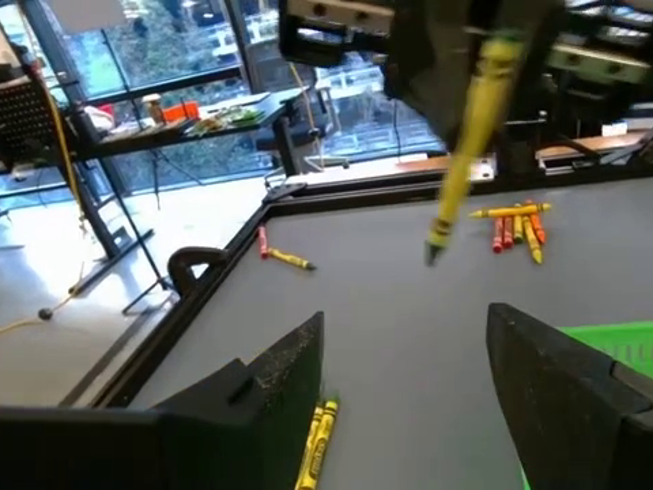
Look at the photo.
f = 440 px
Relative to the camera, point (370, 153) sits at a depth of 327.1 cm.
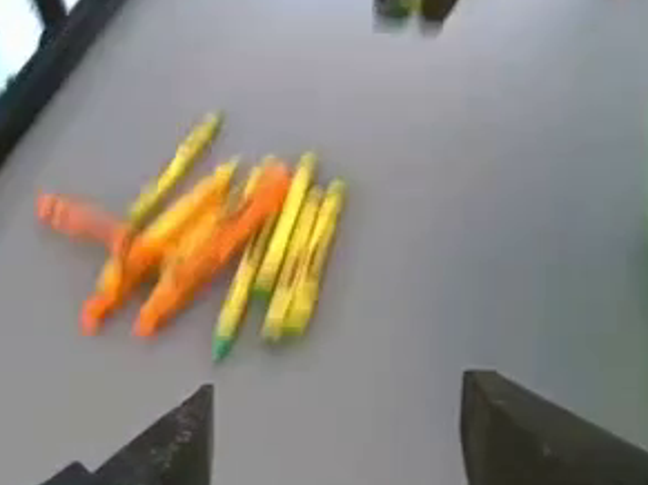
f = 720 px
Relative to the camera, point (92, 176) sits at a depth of 36.7 cm.
